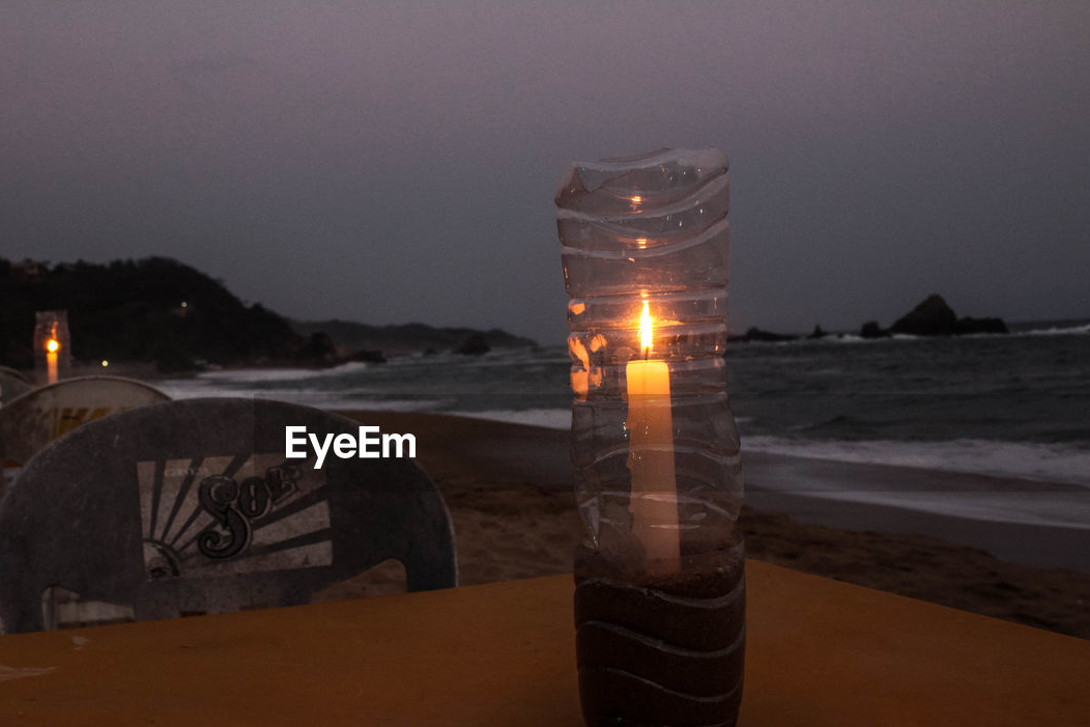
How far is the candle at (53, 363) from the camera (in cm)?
359.2
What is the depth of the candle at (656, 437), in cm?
57.0
